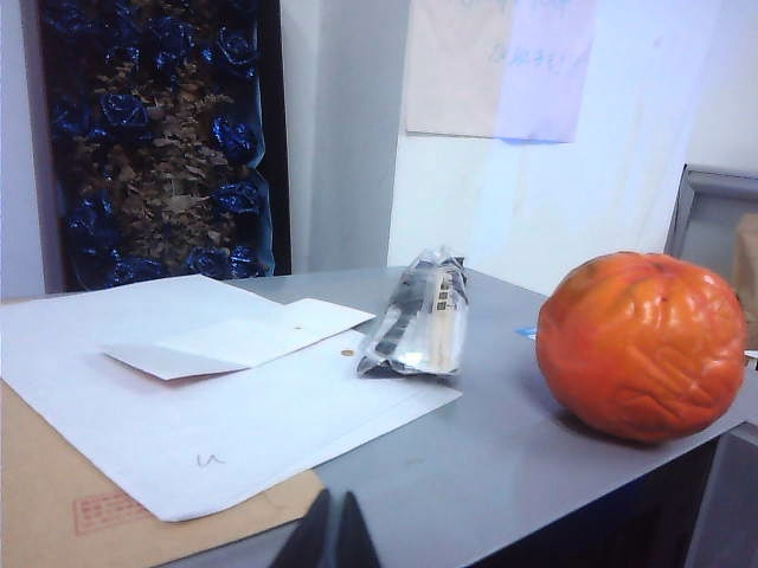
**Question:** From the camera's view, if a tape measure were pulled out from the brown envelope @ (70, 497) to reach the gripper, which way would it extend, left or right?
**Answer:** right

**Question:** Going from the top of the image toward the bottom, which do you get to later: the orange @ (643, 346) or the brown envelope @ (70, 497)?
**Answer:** the brown envelope

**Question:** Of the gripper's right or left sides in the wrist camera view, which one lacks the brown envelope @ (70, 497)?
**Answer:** right

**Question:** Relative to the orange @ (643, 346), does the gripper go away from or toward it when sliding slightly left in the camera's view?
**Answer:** away from

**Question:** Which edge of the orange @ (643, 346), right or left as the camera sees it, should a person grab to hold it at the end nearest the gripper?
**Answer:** left

